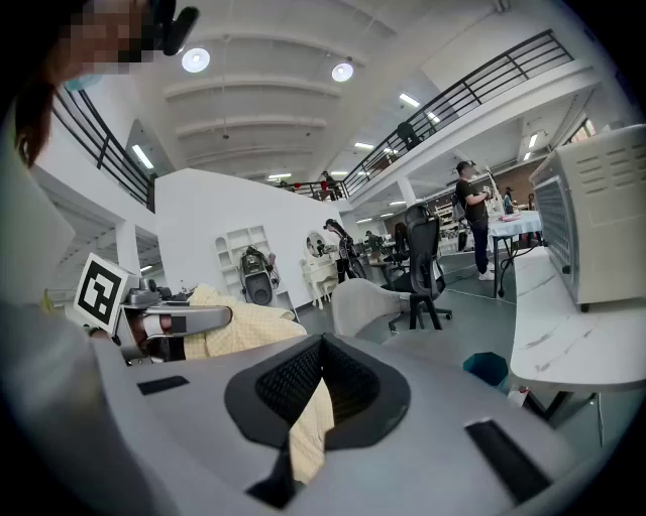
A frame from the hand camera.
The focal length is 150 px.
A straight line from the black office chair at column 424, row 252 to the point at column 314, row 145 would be 6.33 metres long.
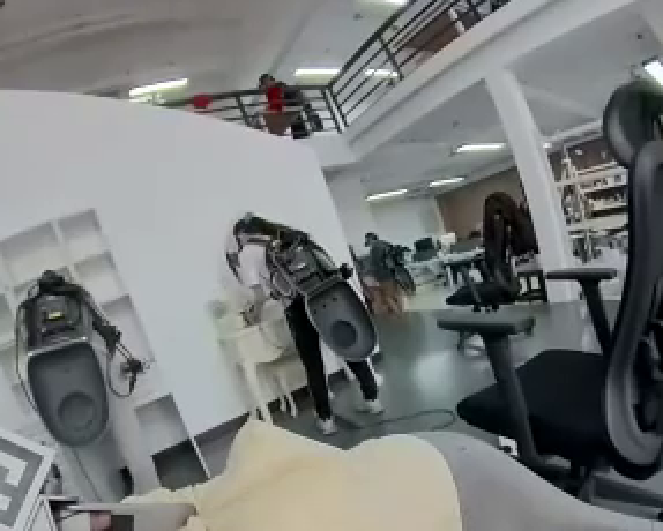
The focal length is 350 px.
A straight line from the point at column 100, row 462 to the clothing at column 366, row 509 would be 1.86 metres long.
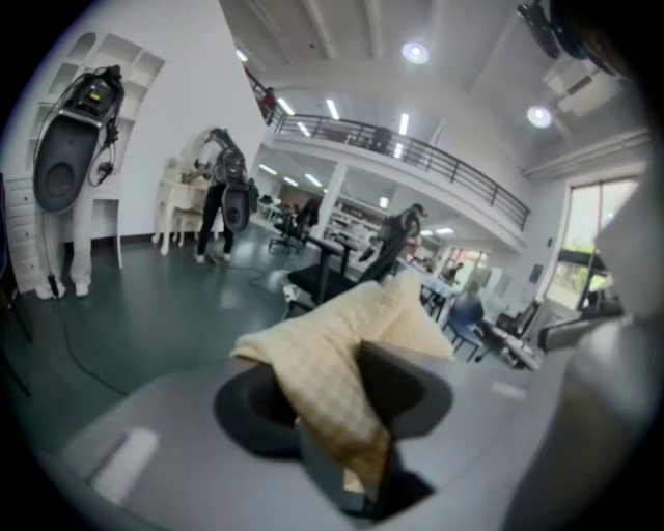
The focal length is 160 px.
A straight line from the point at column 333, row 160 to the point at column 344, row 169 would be 0.38 metres long.
